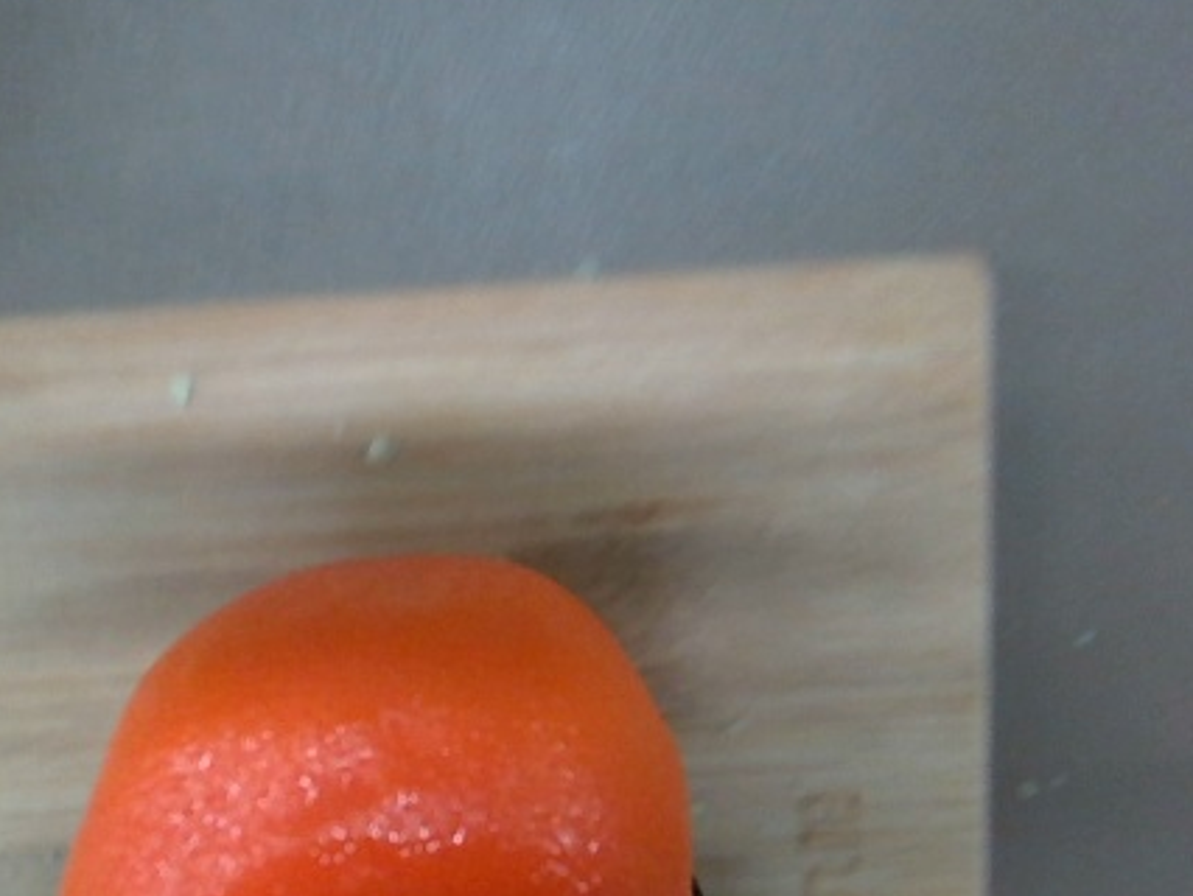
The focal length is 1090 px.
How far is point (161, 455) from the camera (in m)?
0.167
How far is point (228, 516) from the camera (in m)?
0.168
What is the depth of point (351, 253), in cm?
17.4
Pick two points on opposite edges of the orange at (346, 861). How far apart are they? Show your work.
Physical size ≈ 6.7 cm
Edges: (71, 861), (690, 861)
Size in pixels = 690 - 71 = 619 px
